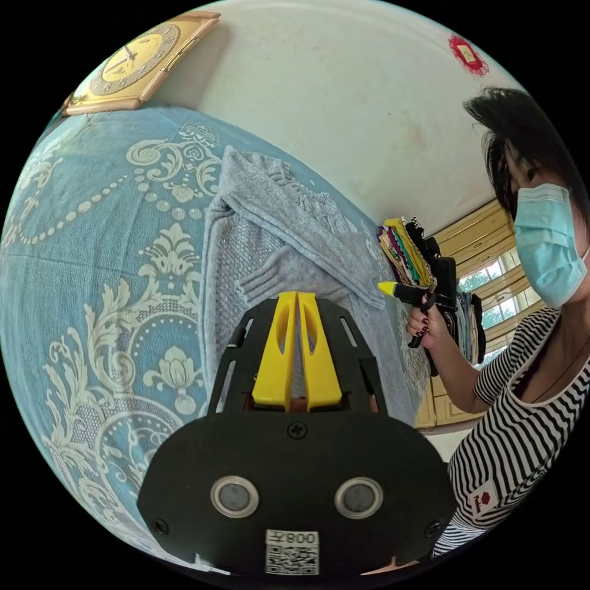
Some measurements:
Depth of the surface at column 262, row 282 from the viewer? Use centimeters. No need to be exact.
Depth: 18 cm.
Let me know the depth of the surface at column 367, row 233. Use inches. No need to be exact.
Around 26 in.
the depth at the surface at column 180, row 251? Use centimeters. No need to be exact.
Its depth is about 15 cm.
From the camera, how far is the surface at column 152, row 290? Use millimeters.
Estimated at 117 mm.
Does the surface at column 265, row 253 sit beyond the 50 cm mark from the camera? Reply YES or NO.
NO.
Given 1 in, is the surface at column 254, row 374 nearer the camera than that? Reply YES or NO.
NO.
